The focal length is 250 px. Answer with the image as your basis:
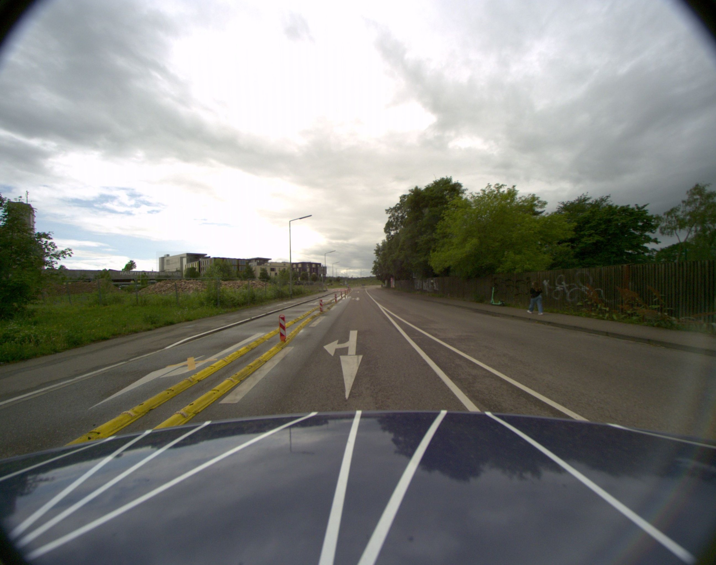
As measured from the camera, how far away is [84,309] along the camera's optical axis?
52.9 ft

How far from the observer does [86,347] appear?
6.77 m

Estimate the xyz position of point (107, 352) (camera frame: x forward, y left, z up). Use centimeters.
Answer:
(658, 661, -175)

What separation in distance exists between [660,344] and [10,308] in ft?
71.0

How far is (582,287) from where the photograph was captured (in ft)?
35.5

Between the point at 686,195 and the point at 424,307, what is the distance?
66.7 metres

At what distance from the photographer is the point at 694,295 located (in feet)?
24.2

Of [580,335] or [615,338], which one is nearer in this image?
[615,338]

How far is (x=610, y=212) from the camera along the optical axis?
153 feet

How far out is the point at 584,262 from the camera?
1956 inches

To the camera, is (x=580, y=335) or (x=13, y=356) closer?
(x=13, y=356)

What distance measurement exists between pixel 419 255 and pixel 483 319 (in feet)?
46.3

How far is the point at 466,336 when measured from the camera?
784cm

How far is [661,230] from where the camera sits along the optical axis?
168ft

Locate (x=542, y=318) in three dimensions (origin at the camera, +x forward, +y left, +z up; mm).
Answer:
(10984, -7984, -1458)

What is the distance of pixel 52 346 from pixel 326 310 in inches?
431

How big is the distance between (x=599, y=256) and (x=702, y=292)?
173 ft

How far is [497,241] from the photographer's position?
54.9ft

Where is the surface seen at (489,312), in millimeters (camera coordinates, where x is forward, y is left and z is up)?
(13375, -6909, -1458)

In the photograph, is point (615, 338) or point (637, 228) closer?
point (615, 338)

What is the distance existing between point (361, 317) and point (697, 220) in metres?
74.4

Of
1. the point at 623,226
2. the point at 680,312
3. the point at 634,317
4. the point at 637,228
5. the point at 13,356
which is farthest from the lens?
the point at 623,226

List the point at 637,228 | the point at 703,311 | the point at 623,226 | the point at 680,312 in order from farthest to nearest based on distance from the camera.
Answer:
the point at 623,226, the point at 637,228, the point at 680,312, the point at 703,311
